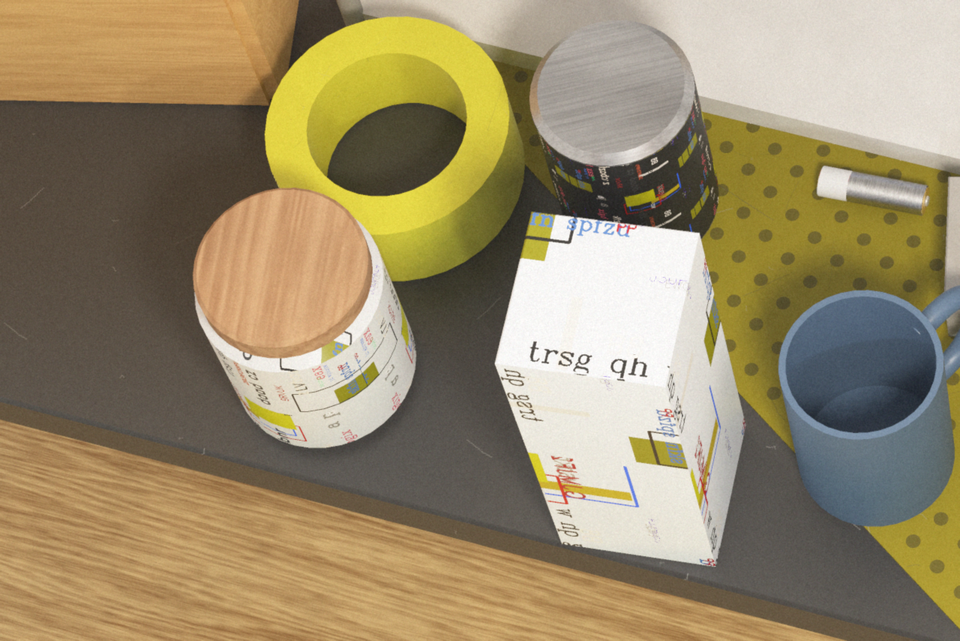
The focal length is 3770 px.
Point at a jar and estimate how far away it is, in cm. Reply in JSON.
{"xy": [304, 317], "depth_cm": 164.7}
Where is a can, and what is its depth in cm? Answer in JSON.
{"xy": [625, 128], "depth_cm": 165.9}
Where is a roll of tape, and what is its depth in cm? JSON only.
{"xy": [383, 79], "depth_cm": 178.9}
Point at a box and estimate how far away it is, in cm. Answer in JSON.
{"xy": [623, 386], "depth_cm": 152.1}
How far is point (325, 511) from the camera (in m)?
2.61
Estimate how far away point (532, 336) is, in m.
1.53
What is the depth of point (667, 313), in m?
1.52
